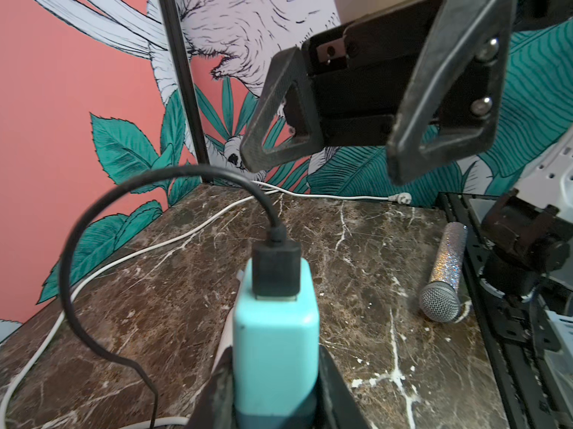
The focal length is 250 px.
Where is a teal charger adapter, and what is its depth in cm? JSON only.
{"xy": [274, 325], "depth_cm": 7.1}
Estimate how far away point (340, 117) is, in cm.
16.0
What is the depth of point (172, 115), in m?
0.756
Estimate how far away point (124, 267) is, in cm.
53.5
